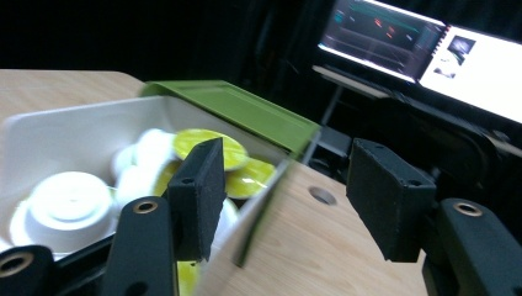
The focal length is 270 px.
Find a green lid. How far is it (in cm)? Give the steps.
Pixel: (272, 122)
Opposite edges: (165, 81), (310, 140)
Span in the image = √((310 - 165)² + (140 - 81)²) = 157 px
Physical span ≈ 14.4 cm
Distance = focal length · physical span / span in the image = 270 · 14.4 / 157 = 24.8 cm
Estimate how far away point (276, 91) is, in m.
1.955
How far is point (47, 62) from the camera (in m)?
1.171
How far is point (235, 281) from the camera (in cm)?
23.6
